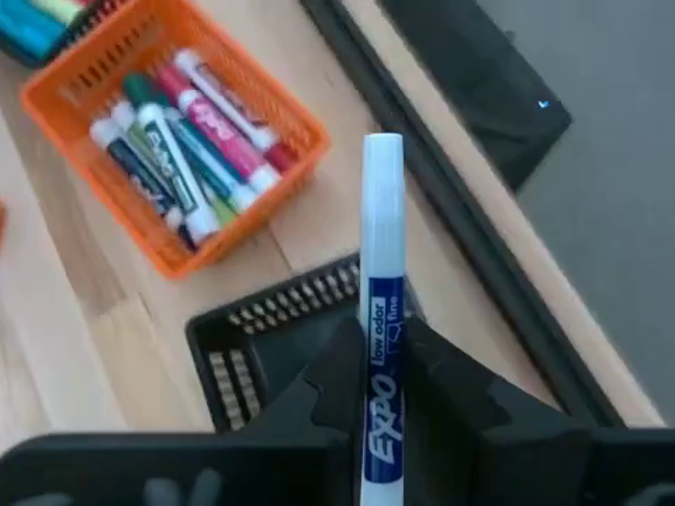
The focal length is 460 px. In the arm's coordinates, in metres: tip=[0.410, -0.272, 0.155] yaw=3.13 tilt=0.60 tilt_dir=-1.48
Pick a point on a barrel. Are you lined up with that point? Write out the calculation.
Barrel: at (380, 357)
Spot straight below the gripper: (373, 350)
Error right in the image ≈ -0.001 m
Error up in the image ≈ -0.007 m
Image right, in the arm's axes = (cos(yaw), sin(yaw)) = (cos(3.13), sin(3.13)) = (-1.000, 0.012)
Image up, in the arm's axes = (-sin(yaw), cos(yaw)) = (-0.012, -1.000)
Move = error right × image right + error up × image up = -0.001 × (-1.000, 0.012) + (-0.007) × (-0.012, -1.000) = (0.001, 0.007) m
New position = tip + move = (0.410, -0.272) + (0.001, 0.007) = (0.411, -0.265) m
Length of the move = √(0.001² + 0.007²) = 0.007 m
Lined up (within 0.02 m)? 0.007 < 0.02, so yes
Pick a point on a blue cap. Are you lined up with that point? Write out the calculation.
Blue cap: at (381, 253)
Spot straight below the gripper: (373, 350)
Error right in the image ≈ 0.000 m
Error up in the image ≈ 0.015 m
Image right, in the arm's axes = (cos(yaw), sin(yaw)) = (cos(3.13), sin(3.13)) = (-1.000, 0.012)
Image up, in the arm's axes = (-sin(yaw), cos(yaw)) = (-0.012, -1.000)
Move = error right × image right + error up × image up = 0.000 × (-1.000, 0.012) + 0.015 × (-0.012, -1.000) = (0.000, -0.015) m
New position = tip + move = (0.410, -0.272) + (0.000, -0.015) = (0.410, -0.287) m
Length of the move = √(0.000² + (-0.015)²) = 0.015 m
Lined up (within 0.02 m)? 0.015 < 0.02, so yes
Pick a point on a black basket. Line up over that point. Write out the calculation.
Black basket: at (287, 331)
Spot straight below the gripper: (373, 350)
Error right in the image ≈ -0.050 m
Error up in the image ≈ 0.010 m
Image right, in the arm's axes = (cos(yaw), sin(yaw)) = (cos(3.13), sin(3.13)) = (-1.000, 0.012)
Image up, in the arm's axes = (-sin(yaw), cos(yaw)) = (-0.012, -1.000)
Move = error right × image right + error up × image up = -0.050 × (-1.000, 0.012) + 0.010 × (-0.012, -1.000) = (0.050, -0.011) m
New position = tip + move = (0.410, -0.272) + (0.050, -0.011) = (0.460, -0.283) m
Length of the move = √(0.050² + (-0.011)²) = 0.051 m
Lined up already (within 0.02 m)? 0.051 ≥ 0.02, so no
